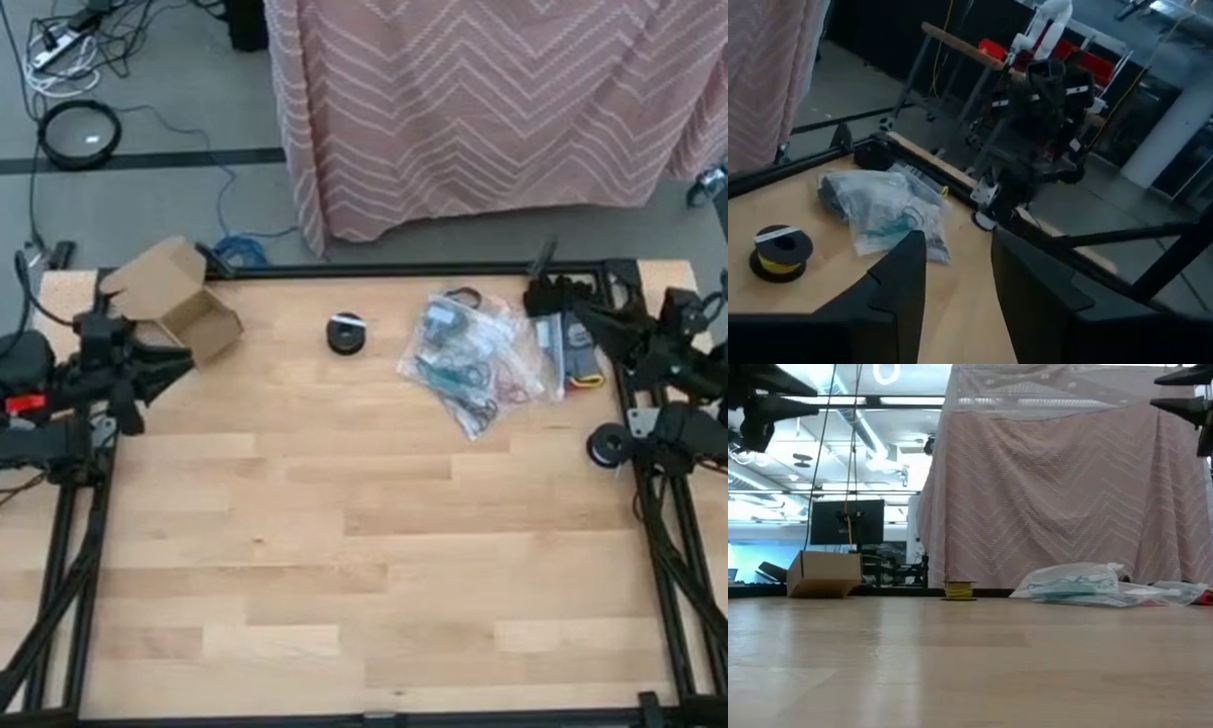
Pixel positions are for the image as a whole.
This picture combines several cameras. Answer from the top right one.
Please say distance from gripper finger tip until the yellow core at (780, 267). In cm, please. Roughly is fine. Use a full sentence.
The distance separating the yellow core at (780, 267) from the fingertips is 34 cm.
